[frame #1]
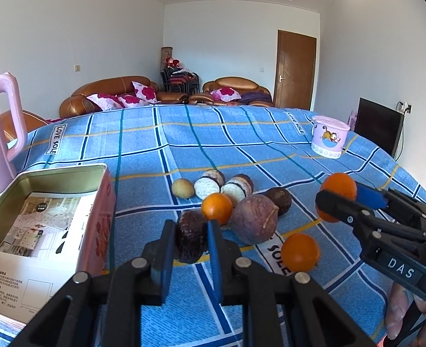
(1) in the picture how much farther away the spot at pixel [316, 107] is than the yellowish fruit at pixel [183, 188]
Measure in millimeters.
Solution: 3527
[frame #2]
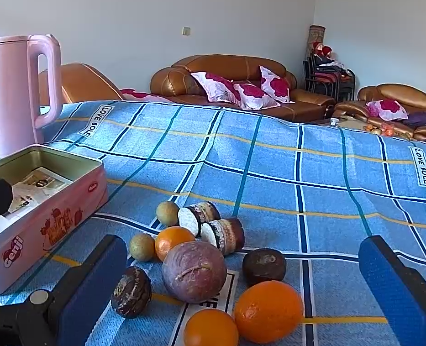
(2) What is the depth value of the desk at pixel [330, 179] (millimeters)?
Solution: 403
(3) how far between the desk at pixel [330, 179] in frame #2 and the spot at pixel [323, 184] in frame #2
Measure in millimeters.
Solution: 21
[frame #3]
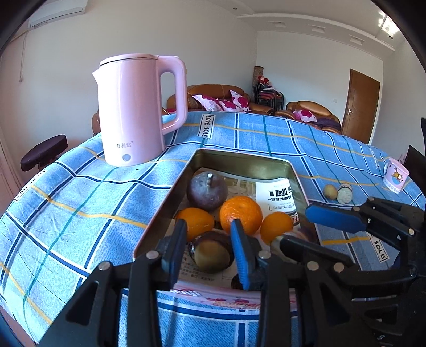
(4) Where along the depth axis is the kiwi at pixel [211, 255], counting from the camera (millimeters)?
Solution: 122
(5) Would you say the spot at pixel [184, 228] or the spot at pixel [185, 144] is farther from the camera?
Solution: spot at pixel [185, 144]
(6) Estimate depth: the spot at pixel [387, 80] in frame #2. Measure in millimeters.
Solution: 3406
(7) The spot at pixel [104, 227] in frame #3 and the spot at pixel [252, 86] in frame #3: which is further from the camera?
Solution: spot at pixel [252, 86] in frame #3
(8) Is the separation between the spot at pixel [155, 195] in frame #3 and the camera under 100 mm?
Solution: Nope
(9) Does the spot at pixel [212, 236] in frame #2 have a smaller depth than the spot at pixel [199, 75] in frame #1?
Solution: Yep
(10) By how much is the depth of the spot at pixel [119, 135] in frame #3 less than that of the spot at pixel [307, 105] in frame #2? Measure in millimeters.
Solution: 2833
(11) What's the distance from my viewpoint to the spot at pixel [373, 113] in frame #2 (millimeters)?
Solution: 2897
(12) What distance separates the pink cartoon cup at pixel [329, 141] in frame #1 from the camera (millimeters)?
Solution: 398
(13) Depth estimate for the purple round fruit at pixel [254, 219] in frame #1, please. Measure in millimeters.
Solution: 164
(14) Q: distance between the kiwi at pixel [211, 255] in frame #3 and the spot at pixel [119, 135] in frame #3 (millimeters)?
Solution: 263
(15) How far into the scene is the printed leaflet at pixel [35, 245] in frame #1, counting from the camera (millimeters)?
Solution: 133
